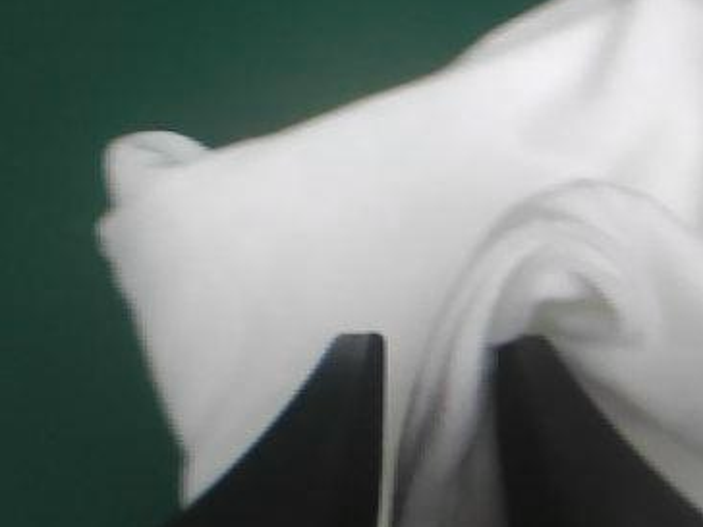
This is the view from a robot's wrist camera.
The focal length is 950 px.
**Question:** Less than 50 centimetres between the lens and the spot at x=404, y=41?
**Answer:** yes

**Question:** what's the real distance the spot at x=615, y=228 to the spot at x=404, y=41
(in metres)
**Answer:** about 0.088 metres

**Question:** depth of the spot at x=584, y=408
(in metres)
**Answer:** about 0.099 metres

